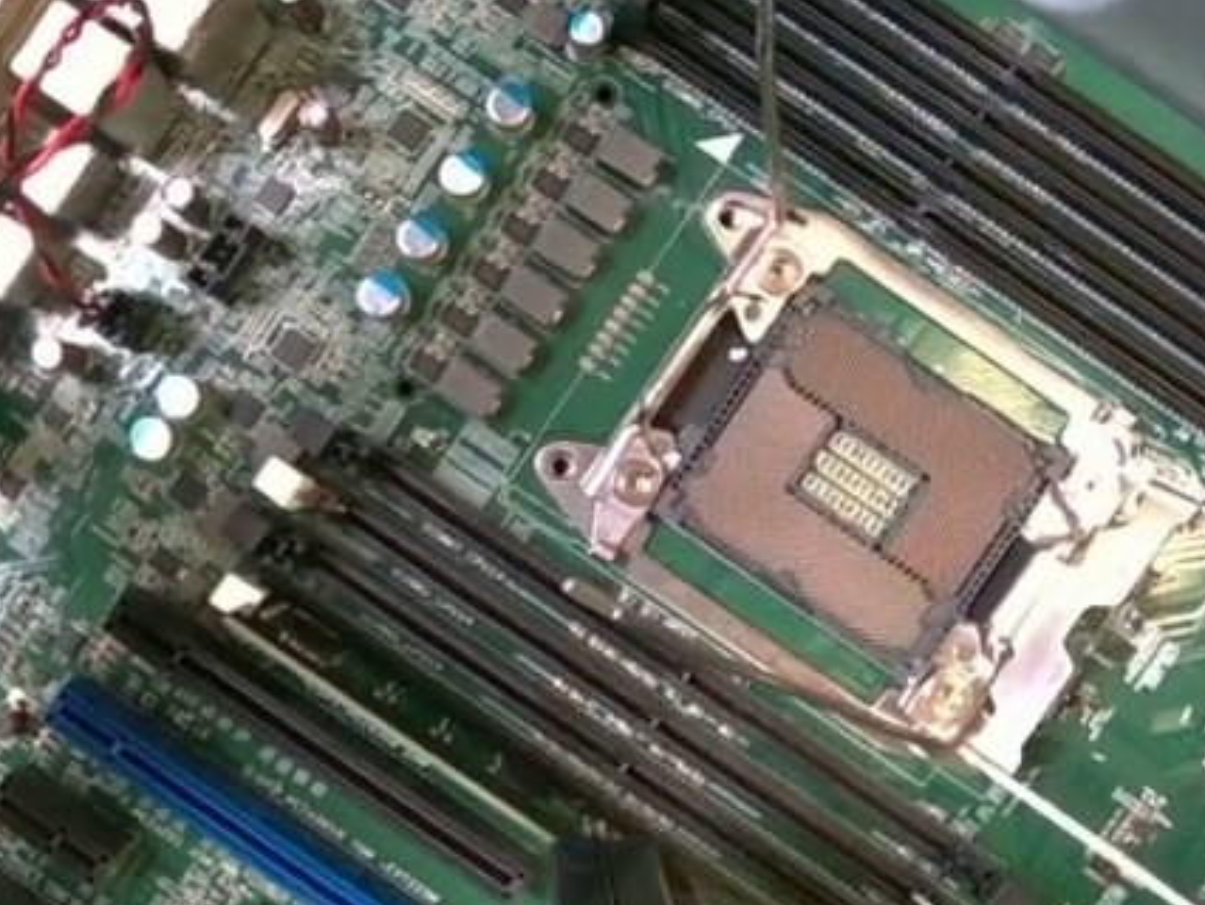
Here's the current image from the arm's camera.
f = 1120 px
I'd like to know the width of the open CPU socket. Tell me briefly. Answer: Close to 0.060 m.
